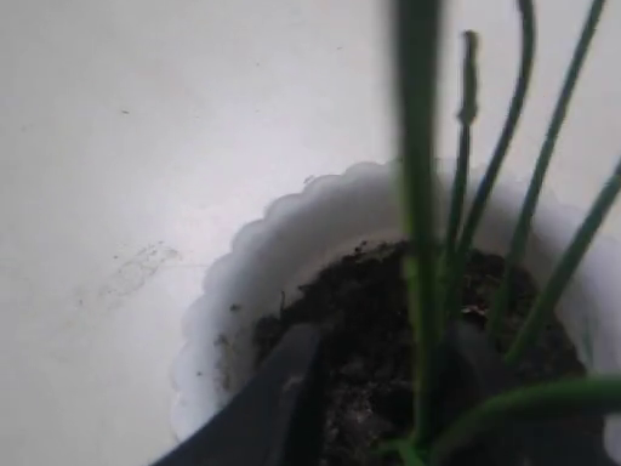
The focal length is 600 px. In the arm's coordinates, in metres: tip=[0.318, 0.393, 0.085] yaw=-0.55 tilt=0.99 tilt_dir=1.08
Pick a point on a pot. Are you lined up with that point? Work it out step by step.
Pot: at (261, 259)
Where the gripper would land, going straight down: (397, 434)
Error right in the picture ≈ -0.039 m
Error up in the picture ≈ 0.044 m
Picture right, in the arm's axes = (cos(yaw), sin(yaw)) = (cos(-0.55), sin(-0.55)) = (0.853, -0.523)
Picture up, in the arm's axes = (-sin(yaw), cos(yaw)) = (0.523, 0.853)
Move = error right × picture right + error up × picture up = -0.039 × (0.853, -0.523) + 0.044 × (0.523, 0.853) = (-0.010, 0.058) m
Target = tip + move = (0.318, 0.393) + (-0.010, 0.058) = (0.308, 0.451) m
Distance to move = √((-0.010)² + 0.058²) = 0.059 m
Lined up (within 0.02 m)? 0.059 ≥ 0.02, so no
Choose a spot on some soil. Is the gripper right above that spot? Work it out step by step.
Soil: at (359, 305)
Where the gripper would land, going straight down: (397, 434)
Error right in the picture ≈ -0.011 m
Error up in the picture ≈ 0.038 m
Picture right, in the arm's axes = (cos(yaw), sin(yaw)) = (cos(-0.55), sin(-0.55)) = (0.853, -0.523)
Picture up, in the arm's axes = (-sin(yaw), cos(yaw)) = (0.523, 0.853)
Move = error right × picture right + error up × picture up = -0.011 × (0.853, -0.523) + 0.038 × (0.523, 0.853) = (0.010, 0.038) m
Target = tip + move = (0.318, 0.393) + (0.010, 0.038) = (0.328, 0.431) m
Distance to move = √(0.010² + 0.038²) = 0.039 m
Lined up (within 0.02 m)? 0.039 ≥ 0.02, so no
